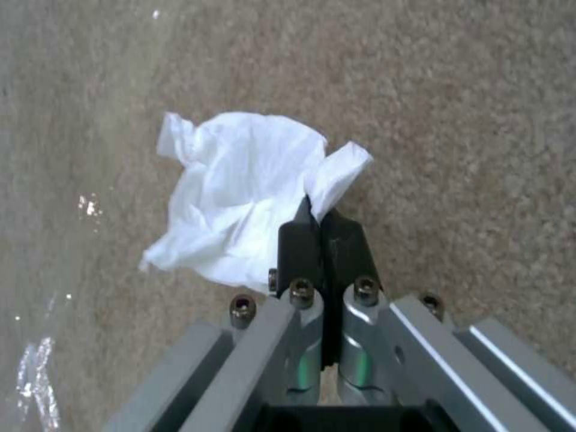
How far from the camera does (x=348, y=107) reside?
128mm

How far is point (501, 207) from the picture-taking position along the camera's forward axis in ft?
0.332

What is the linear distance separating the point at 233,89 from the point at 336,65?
6.0 centimetres

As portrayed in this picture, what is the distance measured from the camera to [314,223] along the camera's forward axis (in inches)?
4.64

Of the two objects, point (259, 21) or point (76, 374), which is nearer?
point (259, 21)

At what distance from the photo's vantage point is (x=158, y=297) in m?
0.199

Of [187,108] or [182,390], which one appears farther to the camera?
[187,108]

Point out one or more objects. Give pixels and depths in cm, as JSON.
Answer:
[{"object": "crumpled white tissue", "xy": [234, 198], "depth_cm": 15.1}]

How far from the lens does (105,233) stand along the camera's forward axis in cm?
23.2

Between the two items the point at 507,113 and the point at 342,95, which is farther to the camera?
the point at 342,95

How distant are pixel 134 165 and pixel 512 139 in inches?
8.56

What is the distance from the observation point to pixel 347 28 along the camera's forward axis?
0.417 ft

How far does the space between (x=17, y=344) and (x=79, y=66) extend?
259 millimetres

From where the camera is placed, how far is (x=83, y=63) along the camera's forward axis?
0.800ft

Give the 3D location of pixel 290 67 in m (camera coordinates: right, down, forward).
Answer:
(0.001, -0.054, 0.142)

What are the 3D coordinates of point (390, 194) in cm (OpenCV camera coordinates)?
(4.2, -0.6, 12.0)

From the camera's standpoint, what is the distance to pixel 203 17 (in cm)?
17.1

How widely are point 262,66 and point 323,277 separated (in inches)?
3.65
